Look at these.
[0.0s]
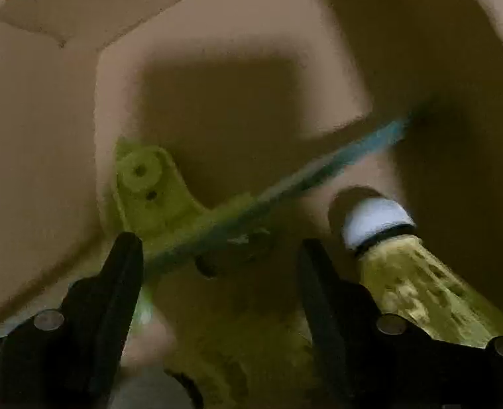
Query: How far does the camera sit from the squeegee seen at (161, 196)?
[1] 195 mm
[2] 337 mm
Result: [1]
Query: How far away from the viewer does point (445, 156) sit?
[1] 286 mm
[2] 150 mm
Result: [2]
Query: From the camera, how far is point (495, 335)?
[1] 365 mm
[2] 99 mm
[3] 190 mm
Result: [2]
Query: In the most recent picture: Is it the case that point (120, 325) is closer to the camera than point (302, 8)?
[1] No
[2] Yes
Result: [2]
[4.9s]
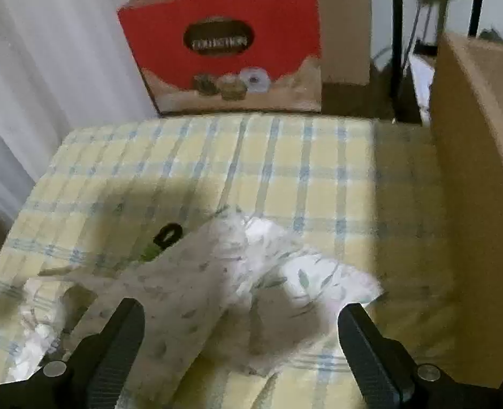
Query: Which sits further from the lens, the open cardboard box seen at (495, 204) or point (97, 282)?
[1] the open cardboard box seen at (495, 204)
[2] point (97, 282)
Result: [2]
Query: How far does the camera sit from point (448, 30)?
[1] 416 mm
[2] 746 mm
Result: [2]
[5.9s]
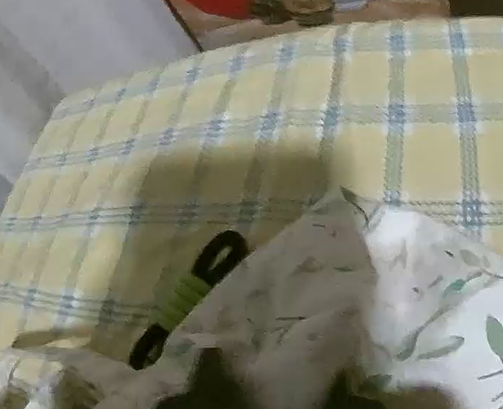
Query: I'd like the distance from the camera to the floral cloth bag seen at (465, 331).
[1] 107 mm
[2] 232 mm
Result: [1]
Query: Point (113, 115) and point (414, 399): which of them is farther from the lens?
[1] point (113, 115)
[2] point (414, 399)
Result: [1]
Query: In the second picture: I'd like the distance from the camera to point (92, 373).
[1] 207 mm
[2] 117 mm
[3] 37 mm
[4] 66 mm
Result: [4]
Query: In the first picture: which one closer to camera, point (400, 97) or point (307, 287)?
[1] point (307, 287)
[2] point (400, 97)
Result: [1]
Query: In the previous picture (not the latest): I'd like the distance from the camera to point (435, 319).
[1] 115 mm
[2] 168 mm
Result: [2]
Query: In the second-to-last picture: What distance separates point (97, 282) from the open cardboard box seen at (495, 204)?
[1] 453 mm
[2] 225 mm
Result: [2]
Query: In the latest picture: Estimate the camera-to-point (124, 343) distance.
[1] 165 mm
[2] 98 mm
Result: [1]
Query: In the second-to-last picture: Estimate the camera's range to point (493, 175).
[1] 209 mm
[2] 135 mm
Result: [2]
